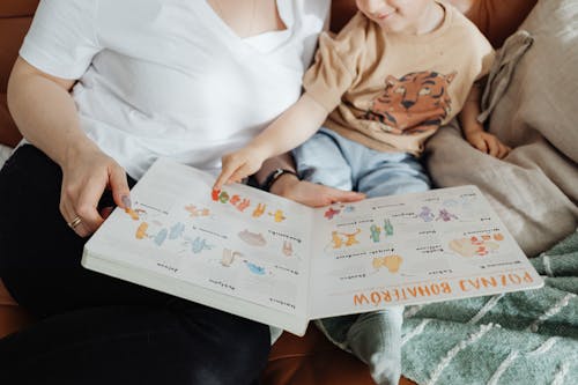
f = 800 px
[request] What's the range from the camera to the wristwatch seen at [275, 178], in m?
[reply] about 1.093 metres
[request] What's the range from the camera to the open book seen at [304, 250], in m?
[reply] about 0.944 metres
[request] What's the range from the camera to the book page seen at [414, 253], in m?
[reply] about 0.924 metres
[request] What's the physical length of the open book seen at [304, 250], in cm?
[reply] about 49.9 centimetres
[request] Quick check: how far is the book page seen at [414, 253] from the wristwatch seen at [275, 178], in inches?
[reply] about 9.9 inches
